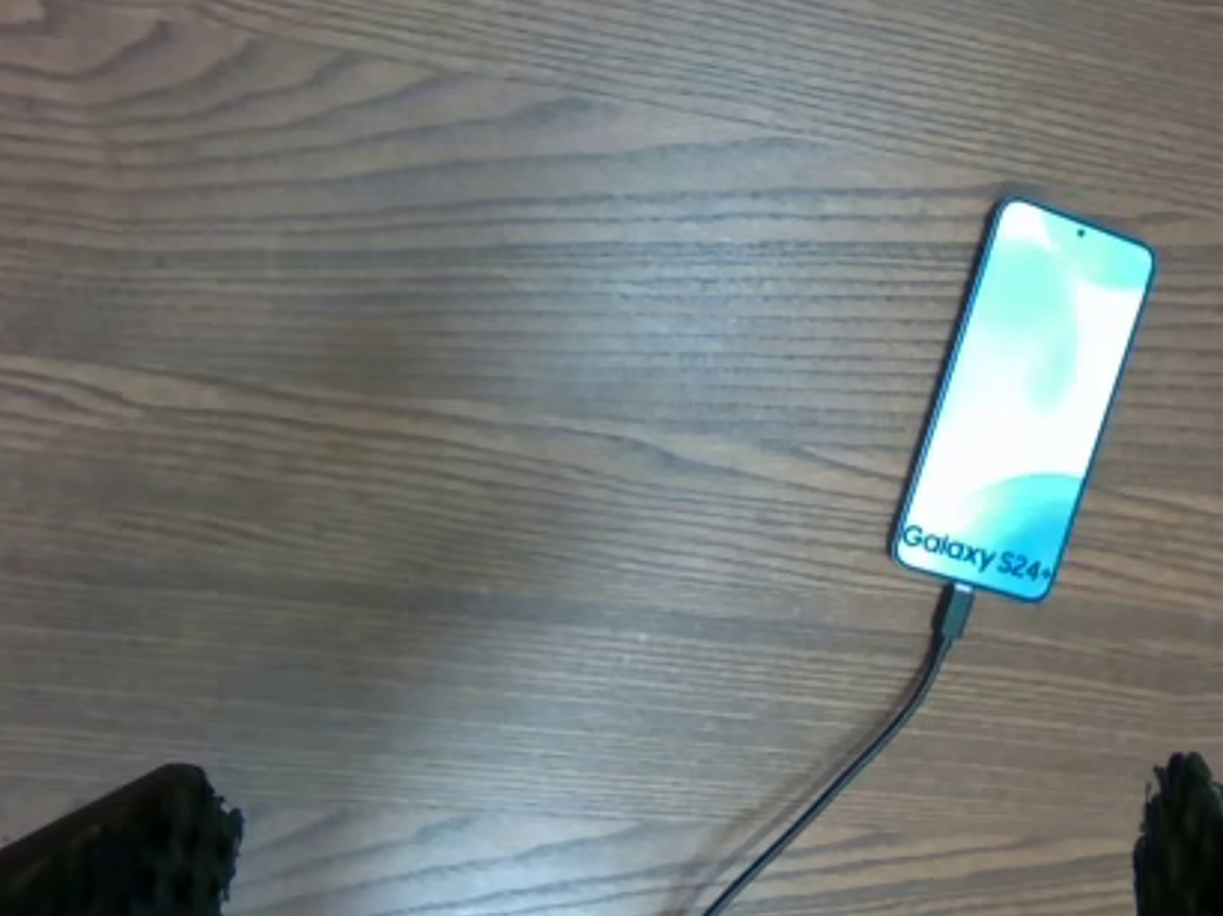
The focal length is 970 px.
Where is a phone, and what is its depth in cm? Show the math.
Location: (1063, 278)
Edge pixels: (964, 582), (1081, 222)
Size in pixels = √((1081 - 964)² + (582 - 222)²) = 379 px
True size ≈ 15.6 cm
Depth = focal length × true size / size in pixels = 970 × 15.6 / 379 = 39.9 cm
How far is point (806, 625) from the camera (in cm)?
40.6
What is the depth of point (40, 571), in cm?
34.9
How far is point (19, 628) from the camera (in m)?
0.350
